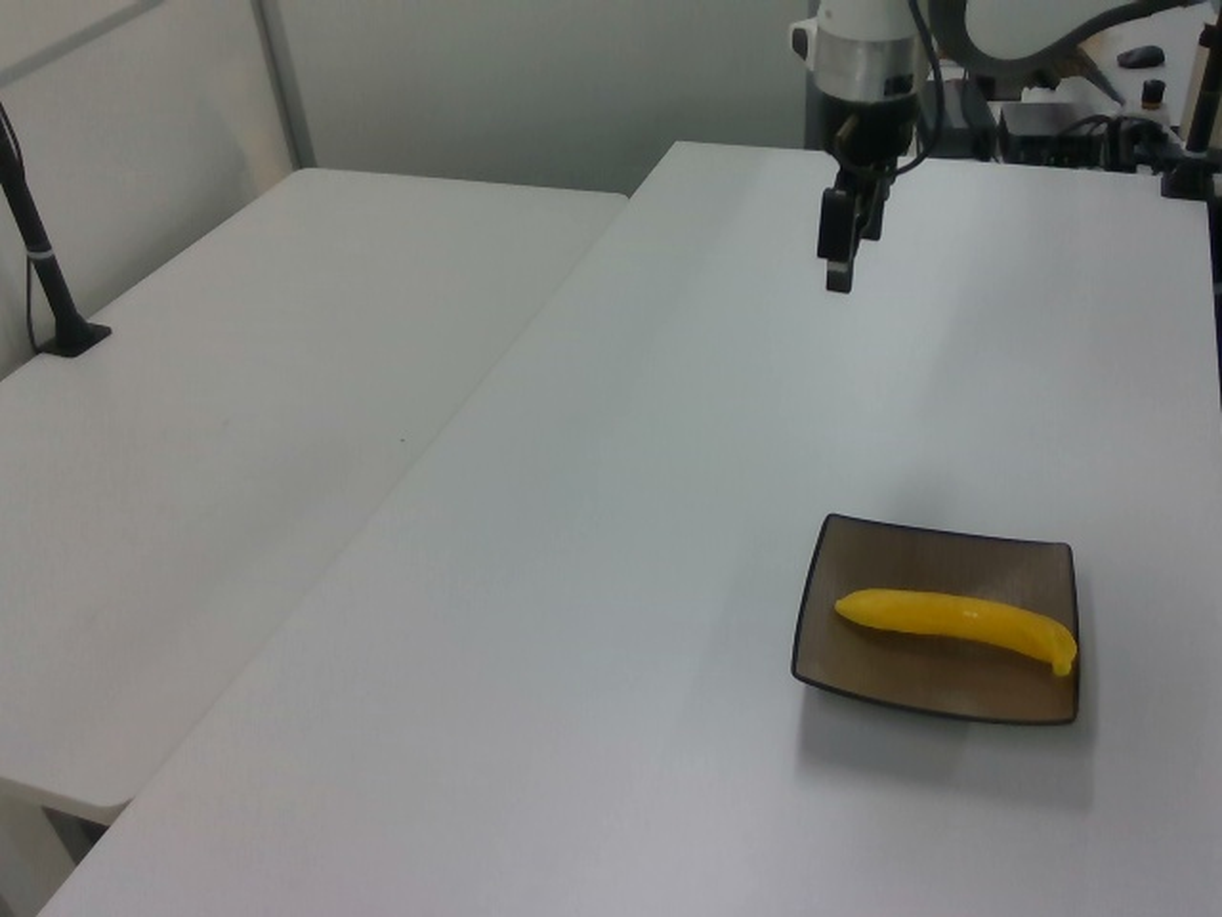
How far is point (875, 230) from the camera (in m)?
1.070
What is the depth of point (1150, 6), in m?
0.757
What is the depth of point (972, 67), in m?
0.805
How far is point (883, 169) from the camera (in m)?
0.990
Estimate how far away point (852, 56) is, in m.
0.886
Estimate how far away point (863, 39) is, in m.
0.875
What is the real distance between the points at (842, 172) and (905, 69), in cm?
9.8
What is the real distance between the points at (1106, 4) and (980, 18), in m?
0.080
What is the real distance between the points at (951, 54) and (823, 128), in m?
0.164
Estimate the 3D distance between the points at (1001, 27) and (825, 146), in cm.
21.3
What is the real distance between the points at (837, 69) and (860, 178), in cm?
9.4
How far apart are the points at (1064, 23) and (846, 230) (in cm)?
23.6
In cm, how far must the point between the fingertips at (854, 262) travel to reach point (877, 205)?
5.7
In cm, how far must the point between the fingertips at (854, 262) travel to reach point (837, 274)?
6.0
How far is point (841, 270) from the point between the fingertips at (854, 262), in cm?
6.2
